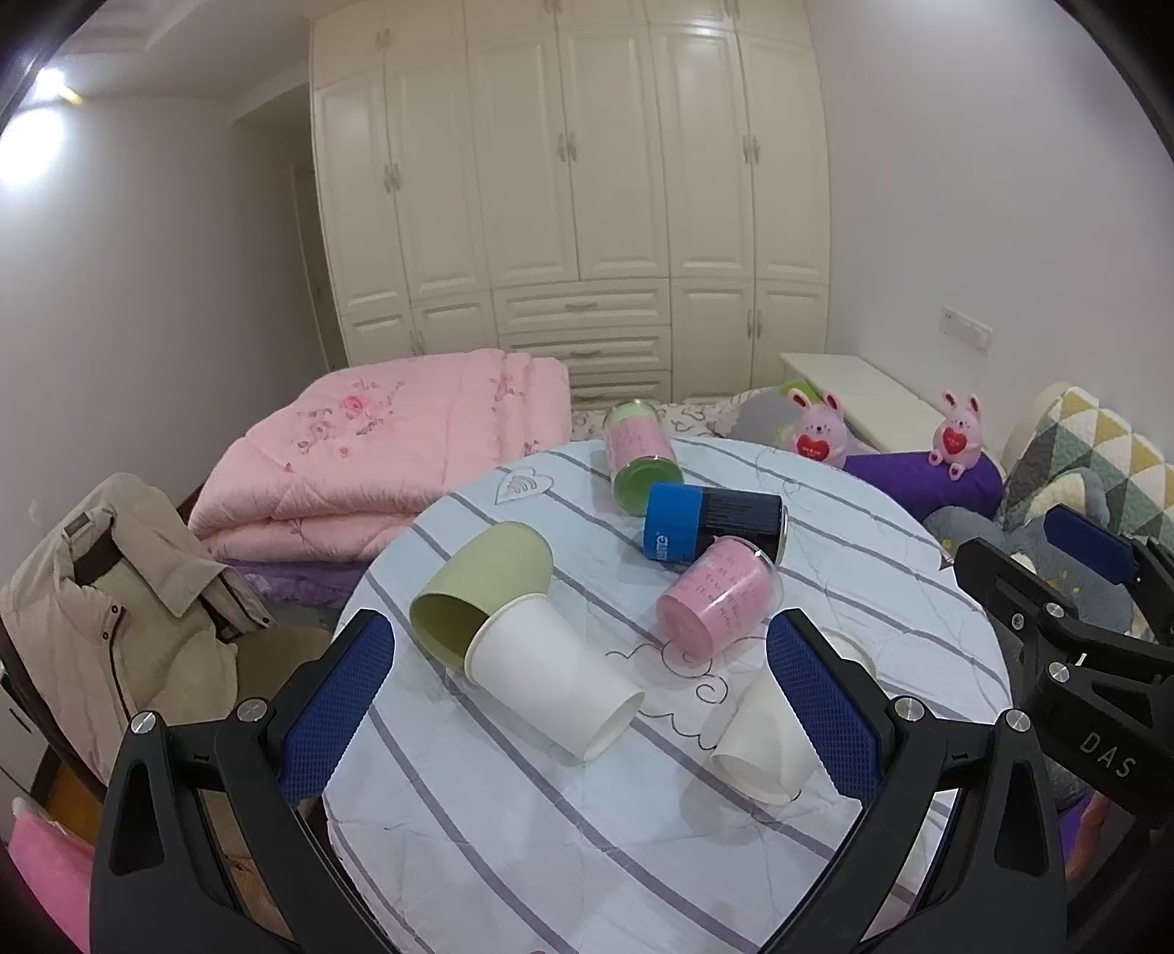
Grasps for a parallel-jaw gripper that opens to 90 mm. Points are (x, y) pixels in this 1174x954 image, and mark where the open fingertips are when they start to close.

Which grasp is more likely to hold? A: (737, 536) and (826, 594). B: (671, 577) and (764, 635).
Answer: B

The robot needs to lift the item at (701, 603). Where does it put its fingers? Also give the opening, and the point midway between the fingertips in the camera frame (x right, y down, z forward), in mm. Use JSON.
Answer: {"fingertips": [[671, 571], [774, 631]], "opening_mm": 89, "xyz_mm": [98, 81, 290]}

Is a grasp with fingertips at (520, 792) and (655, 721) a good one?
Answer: No

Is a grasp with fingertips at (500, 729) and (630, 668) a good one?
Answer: Yes

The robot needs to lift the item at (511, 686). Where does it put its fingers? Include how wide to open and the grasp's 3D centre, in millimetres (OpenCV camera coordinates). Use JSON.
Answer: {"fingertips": [[503, 724], [605, 648]], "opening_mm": 77, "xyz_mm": [-12, 116, 238]}

